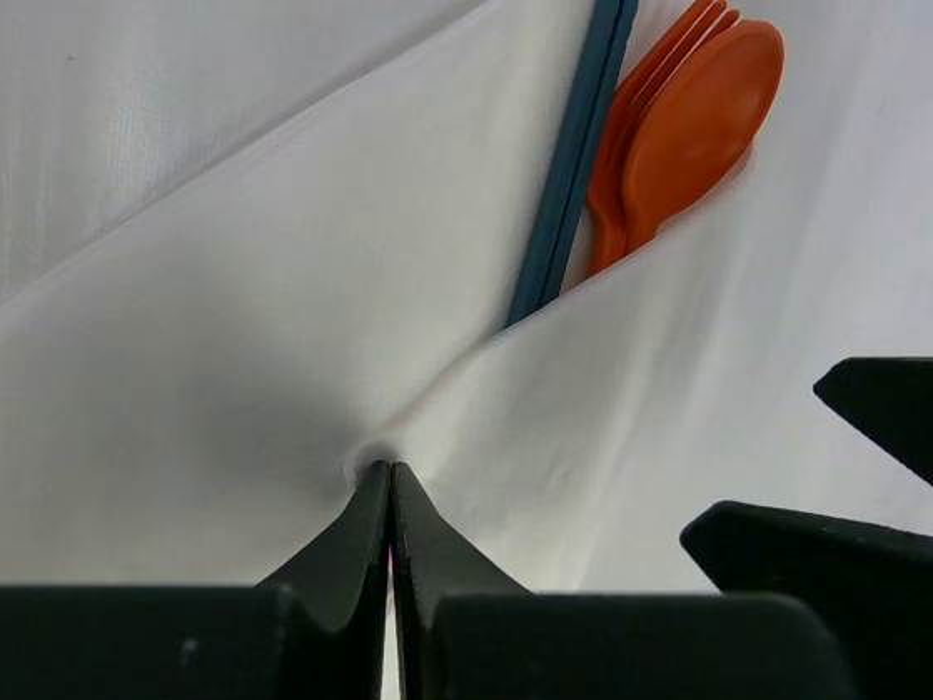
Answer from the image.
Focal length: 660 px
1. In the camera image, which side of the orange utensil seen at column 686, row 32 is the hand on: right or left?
Left
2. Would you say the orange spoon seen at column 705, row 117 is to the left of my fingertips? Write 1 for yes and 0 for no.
0
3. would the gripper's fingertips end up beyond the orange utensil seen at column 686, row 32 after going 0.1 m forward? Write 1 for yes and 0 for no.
1
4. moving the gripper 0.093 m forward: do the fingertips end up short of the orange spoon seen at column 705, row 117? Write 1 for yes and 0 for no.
0
